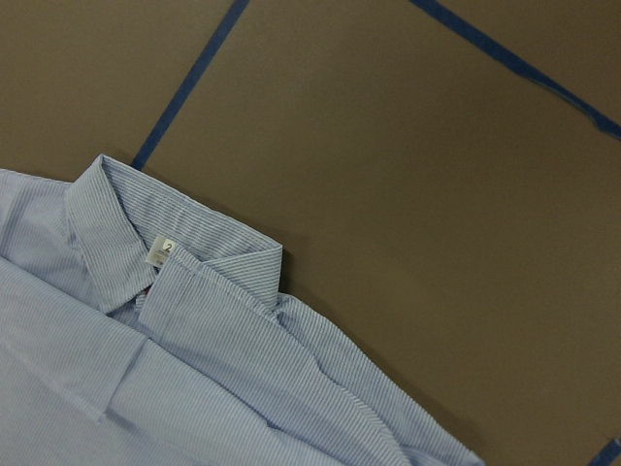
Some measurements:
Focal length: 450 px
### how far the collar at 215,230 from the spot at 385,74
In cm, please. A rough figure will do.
17 centimeters

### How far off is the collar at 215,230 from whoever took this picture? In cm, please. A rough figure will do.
34 centimeters

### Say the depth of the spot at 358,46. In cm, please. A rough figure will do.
32 centimeters

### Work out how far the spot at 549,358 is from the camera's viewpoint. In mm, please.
305 millimeters

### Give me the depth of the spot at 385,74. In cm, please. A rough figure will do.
32 centimeters

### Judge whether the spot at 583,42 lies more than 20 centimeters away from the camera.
Yes

